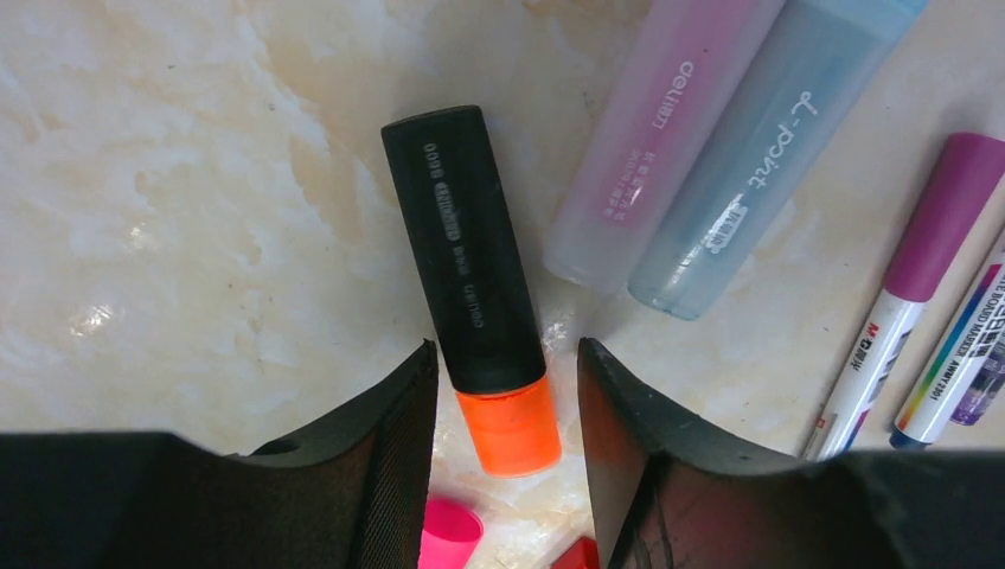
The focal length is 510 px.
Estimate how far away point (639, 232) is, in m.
0.123
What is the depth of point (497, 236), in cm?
12.3
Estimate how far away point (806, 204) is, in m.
0.130
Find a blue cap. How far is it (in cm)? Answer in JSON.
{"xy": [902, 438], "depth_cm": 15.8}
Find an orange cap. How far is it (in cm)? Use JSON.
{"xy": [511, 417], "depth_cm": 14.3}
